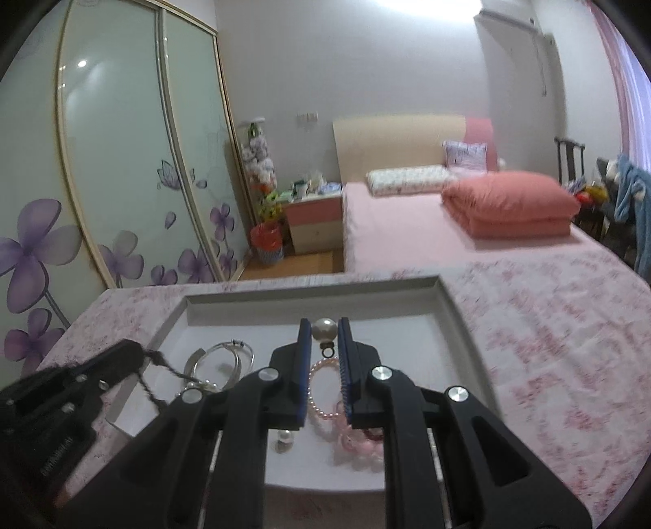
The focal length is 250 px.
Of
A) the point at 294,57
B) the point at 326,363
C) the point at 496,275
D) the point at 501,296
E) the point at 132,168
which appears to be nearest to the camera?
the point at 326,363

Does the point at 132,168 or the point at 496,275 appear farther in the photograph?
the point at 132,168

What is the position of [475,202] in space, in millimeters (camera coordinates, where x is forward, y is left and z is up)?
(930, -665, 275)

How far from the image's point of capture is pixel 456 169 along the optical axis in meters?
1.74

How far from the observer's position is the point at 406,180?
5.407 feet

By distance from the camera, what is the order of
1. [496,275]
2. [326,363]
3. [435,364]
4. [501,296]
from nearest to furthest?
[435,364]
[326,363]
[501,296]
[496,275]

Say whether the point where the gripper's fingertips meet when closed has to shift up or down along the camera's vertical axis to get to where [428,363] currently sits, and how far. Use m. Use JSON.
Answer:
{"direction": "down", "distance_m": 0.053}

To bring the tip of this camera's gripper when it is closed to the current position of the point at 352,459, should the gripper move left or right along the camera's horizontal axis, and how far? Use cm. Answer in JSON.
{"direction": "right", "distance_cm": 1.9}

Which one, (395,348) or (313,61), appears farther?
(313,61)

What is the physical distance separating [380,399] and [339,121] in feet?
7.10

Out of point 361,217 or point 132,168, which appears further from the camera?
point 361,217

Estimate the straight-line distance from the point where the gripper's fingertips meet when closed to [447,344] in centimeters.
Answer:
15.2

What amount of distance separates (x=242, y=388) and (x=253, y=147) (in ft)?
6.90

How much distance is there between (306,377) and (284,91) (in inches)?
90.86

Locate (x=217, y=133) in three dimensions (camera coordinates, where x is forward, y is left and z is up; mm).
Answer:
(1708, 871, 1081)

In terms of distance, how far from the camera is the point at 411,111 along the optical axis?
1.77 m

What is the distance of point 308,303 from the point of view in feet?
0.94

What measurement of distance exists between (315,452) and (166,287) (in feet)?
1.36

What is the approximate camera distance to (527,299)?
9.29 inches

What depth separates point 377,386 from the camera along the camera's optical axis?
0.245 feet

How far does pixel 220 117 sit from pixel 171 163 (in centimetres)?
84.7

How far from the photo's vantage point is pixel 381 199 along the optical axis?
63.71 inches

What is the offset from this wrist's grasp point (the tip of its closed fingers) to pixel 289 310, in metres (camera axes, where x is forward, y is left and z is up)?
(0.161, 0.042, -0.016)

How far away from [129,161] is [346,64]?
181.4 cm

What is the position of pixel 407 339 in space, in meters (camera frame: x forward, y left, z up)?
(0.233, -0.083, -0.074)

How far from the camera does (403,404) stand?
0.210ft

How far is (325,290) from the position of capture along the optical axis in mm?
284
